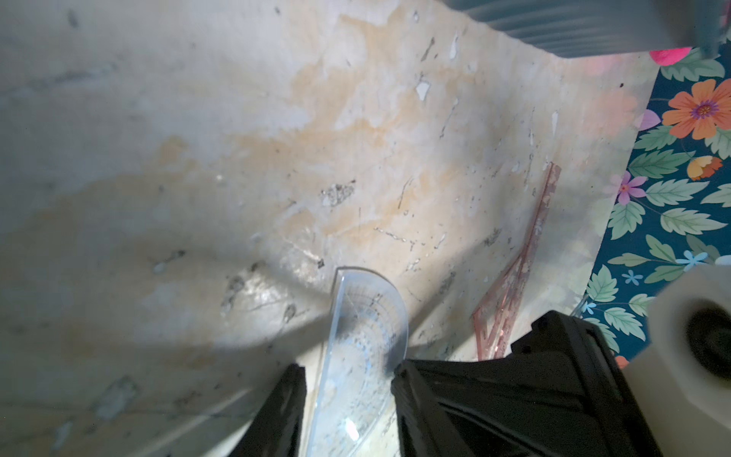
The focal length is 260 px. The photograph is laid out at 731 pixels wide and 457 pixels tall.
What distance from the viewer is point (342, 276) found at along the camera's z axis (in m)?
0.094

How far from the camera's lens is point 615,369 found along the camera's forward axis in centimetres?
11.3

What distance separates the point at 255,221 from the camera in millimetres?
71

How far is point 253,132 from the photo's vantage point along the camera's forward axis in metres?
0.065

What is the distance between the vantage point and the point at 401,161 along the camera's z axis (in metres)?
0.099

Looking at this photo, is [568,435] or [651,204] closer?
[568,435]

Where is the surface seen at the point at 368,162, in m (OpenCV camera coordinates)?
(0.005, -0.022, 0.089)

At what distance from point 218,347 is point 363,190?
0.063 metres

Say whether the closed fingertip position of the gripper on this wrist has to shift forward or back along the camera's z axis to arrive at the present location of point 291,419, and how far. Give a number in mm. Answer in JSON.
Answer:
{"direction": "back", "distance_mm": 22}

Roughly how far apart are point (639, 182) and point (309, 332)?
68.5 centimetres

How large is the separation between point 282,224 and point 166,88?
0.039 metres

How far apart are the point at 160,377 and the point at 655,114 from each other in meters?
0.718

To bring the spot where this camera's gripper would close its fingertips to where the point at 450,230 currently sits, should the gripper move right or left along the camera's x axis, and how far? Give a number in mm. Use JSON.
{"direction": "right", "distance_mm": 50}

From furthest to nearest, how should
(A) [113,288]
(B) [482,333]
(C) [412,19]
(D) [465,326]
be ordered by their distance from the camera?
(B) [482,333], (D) [465,326], (C) [412,19], (A) [113,288]

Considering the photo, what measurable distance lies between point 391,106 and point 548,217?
0.762ft

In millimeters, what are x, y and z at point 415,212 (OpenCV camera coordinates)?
(27, -7, 112)

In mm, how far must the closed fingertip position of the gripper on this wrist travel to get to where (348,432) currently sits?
45

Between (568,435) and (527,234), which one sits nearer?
(568,435)

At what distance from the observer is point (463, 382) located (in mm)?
110

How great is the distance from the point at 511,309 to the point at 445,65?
21.5 centimetres

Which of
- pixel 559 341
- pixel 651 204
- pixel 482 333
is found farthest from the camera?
pixel 651 204

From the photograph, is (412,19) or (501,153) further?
(501,153)

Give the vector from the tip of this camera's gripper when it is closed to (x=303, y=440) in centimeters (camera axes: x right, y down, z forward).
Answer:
(-2.0, 2.7, 0.5)

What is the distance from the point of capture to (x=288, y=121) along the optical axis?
70mm

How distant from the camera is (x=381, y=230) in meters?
0.101

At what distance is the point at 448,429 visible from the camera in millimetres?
69

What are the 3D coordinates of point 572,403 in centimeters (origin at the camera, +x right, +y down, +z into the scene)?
(8.7, 6.5, 10.1)
